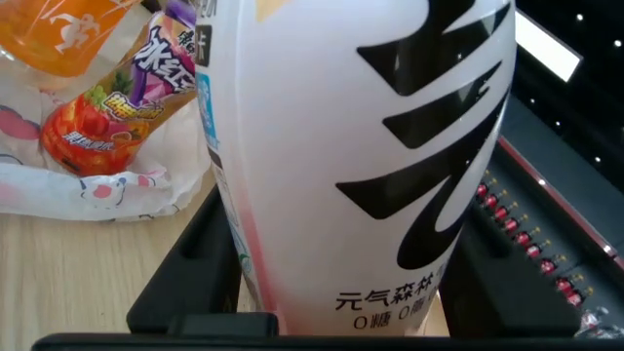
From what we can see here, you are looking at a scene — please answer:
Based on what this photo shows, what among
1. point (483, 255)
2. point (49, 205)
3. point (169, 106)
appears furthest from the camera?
point (169, 106)

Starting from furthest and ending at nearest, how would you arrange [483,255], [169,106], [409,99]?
[169,106], [483,255], [409,99]

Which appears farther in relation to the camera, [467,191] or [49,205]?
[49,205]

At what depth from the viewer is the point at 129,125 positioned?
0.770ft

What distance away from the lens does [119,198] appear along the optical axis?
0.220m

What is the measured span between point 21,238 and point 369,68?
0.754ft

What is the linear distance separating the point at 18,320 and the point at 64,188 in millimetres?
70

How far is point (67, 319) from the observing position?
0.179 meters

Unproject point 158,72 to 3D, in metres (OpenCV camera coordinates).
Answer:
(-0.103, -0.071, 0.215)

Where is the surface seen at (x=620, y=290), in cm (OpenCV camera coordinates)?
(142.1, 51.8, 143.9)

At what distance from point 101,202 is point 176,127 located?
0.468 feet

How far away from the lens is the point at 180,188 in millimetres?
287

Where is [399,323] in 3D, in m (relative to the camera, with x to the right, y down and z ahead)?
(0.024, 0.039, 0.084)

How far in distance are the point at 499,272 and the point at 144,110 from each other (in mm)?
236

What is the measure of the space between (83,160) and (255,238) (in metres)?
0.229

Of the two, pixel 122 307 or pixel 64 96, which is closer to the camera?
pixel 122 307

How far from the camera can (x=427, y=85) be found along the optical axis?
5.4 centimetres

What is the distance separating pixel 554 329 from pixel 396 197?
0.041 m

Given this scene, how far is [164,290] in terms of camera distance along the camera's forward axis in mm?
69

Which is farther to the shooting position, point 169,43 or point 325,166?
point 169,43

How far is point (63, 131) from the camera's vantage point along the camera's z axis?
22.7 cm

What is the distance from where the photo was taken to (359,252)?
0.067 m

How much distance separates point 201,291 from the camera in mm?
69
